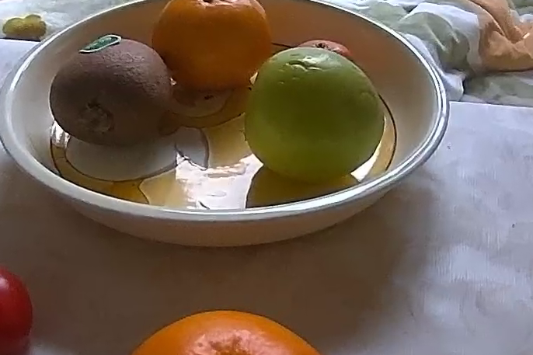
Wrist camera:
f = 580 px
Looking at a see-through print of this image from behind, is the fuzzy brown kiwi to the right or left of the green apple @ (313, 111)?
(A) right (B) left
A
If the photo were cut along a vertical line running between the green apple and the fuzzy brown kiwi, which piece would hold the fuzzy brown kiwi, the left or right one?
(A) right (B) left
B
